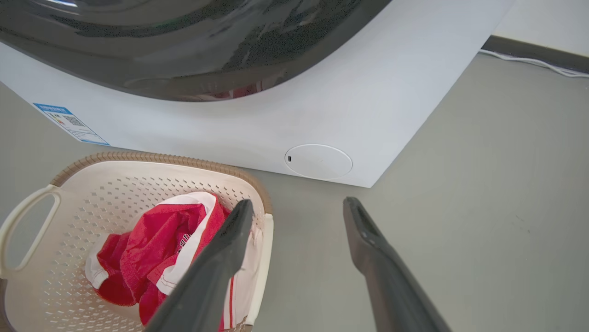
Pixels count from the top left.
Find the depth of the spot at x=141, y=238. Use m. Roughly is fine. 0.31 m.
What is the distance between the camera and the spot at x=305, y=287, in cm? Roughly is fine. 37 cm.
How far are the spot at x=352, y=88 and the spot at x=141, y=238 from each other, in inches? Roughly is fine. 13 in.
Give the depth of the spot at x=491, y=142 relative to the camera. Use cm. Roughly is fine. 49 cm.
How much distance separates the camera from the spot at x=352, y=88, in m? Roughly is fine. 0.21 m.
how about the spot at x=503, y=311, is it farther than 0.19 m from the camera Yes.
